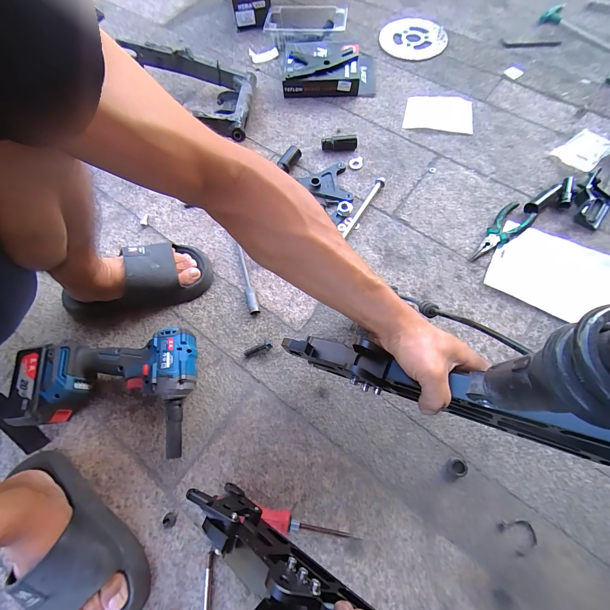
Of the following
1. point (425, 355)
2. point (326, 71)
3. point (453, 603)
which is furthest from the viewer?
point (326, 71)

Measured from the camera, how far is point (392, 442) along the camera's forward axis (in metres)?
0.437

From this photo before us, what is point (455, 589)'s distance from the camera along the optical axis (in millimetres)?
372

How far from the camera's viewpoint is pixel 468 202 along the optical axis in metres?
0.581

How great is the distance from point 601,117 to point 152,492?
3.692 feet

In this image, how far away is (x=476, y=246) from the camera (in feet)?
1.777

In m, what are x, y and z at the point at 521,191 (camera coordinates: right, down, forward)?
(0.430, -0.225, 0.581)

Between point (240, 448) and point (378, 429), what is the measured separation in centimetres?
21.2

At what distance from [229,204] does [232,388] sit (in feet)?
1.048

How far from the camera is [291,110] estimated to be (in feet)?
2.264

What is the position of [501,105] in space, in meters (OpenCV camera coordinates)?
(0.450, -0.457, 0.672)

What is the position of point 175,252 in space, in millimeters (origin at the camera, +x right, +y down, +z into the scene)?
(-235, -95, 533)

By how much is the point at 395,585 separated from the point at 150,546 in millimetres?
332

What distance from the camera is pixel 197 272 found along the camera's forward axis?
1.703ft

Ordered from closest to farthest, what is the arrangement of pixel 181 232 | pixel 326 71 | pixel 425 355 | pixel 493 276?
pixel 425 355
pixel 493 276
pixel 181 232
pixel 326 71

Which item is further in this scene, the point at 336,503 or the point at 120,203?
the point at 120,203

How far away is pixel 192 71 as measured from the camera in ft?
2.253

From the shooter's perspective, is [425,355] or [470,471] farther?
[470,471]

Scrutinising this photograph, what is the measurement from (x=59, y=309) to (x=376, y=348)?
57.0cm

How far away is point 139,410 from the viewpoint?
46.0 cm

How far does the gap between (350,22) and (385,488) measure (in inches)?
44.65

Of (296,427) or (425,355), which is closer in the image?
(425,355)

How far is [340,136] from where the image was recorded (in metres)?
0.632
